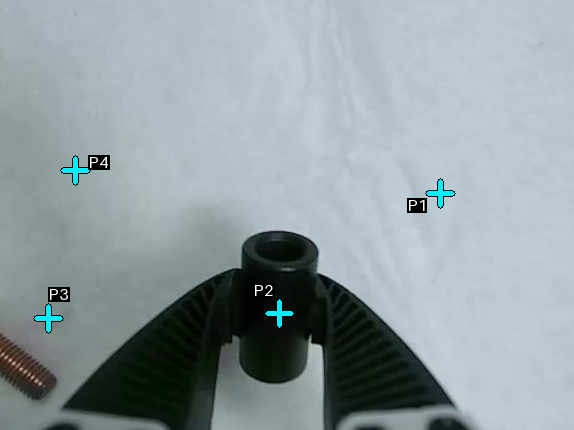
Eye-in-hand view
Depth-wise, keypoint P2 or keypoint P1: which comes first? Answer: Looks like keypoint P2.
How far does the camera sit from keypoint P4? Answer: Close to 15.8 cm.
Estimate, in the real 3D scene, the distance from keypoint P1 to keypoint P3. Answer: That's roughly 13.5 cm.
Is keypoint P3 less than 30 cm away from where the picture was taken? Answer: yes
